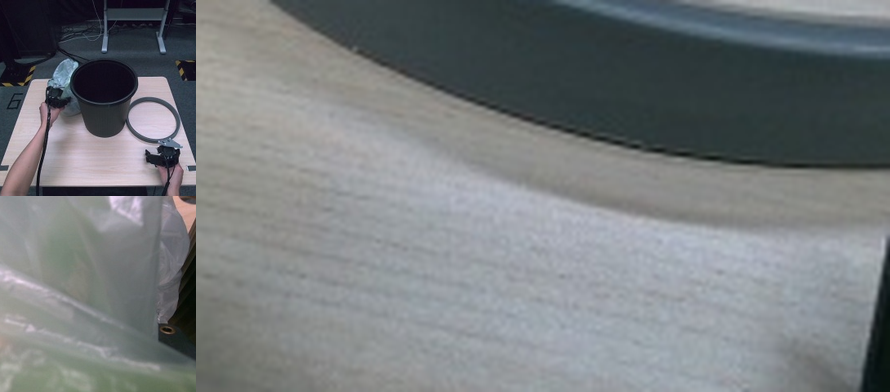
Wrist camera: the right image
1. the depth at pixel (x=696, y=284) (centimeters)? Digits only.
11.1
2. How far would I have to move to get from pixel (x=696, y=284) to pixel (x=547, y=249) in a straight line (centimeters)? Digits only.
1.9
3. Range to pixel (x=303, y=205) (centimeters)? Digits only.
10.9
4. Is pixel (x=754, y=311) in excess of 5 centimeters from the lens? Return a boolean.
true
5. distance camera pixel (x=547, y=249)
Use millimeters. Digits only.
111
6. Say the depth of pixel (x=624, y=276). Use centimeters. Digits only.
11.0
